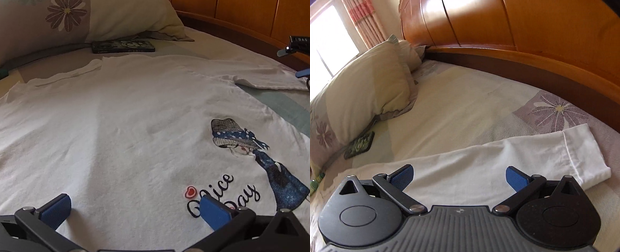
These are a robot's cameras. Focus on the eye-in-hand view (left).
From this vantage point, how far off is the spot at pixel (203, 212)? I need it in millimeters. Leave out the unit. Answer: 134
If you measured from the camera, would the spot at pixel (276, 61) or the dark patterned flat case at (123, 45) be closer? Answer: dark patterned flat case at (123, 45)
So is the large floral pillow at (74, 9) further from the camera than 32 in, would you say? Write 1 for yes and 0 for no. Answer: 0
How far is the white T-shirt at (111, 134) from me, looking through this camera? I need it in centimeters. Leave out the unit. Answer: 21.3
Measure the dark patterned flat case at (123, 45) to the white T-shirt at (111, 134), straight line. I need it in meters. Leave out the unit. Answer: 0.345
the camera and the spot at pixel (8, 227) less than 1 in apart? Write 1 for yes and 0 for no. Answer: 0
